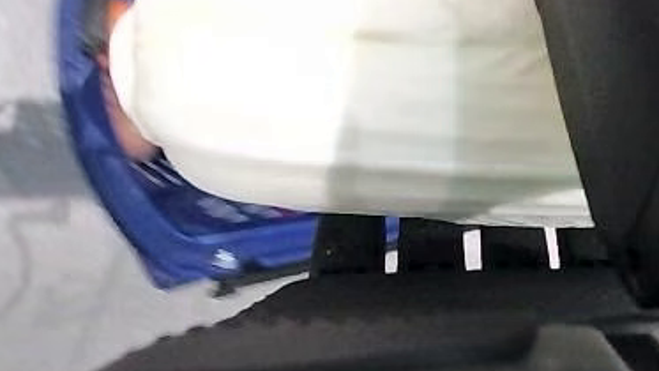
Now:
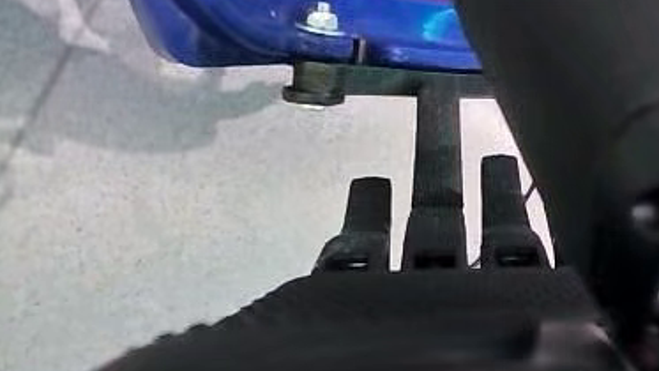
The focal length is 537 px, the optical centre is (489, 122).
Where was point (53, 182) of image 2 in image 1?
[114, 317]
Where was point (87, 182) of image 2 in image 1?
[135, 315]
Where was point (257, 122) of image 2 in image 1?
hidden
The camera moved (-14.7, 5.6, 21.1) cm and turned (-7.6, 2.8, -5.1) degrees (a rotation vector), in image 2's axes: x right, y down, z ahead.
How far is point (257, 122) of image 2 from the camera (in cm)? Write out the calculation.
Same point in image 1: hidden, so can't triangulate
Depth: about 50.7 cm
